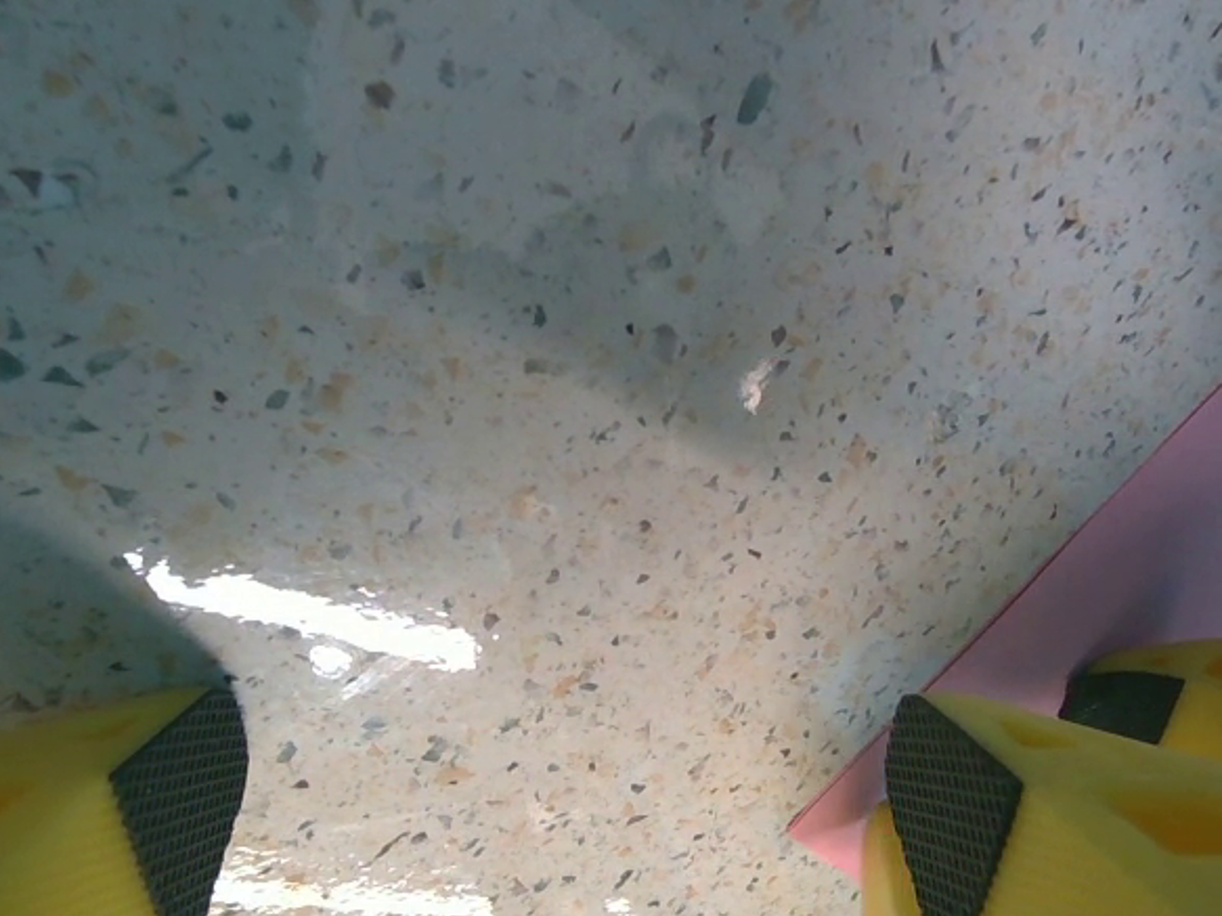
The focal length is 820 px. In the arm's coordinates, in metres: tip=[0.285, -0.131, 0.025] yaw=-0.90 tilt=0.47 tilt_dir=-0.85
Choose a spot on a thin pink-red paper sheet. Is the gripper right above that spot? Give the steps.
Thin pink-red paper sheet: pixel (1135, 579)
Going straight down, the gripper lands at: (507, 645)
Gap right in the picture ≈ 0.144 m
Gap up in the picture ≈ -0.035 m (as if seen from straight overhead; perspective puts the point's pixel above the landing spot)
Picture right, in the arm's axes = (cos(yaw), sin(yaw)) = (cos(-0.90), sin(-0.90)) = (0.622, -0.783)
Picture up, in the arm's axes = (-sin(yaw), cos(yaw)) = (0.783, 0.622)
Move = gap right · picture right + gap up · picture up = 0.144 · (0.622, -0.783) + (-0.035) · (0.783, 0.622) = (0.062, -0.135) m
Goal = tip + move = (0.285, -0.131) + (0.062, -0.135) = (0.347, -0.266) m
Distance to move = √(0.062² + (-0.135)²) = 0.149 m
Lined up (within 0.02 m)? 0.149 ≥ 0.02, so no
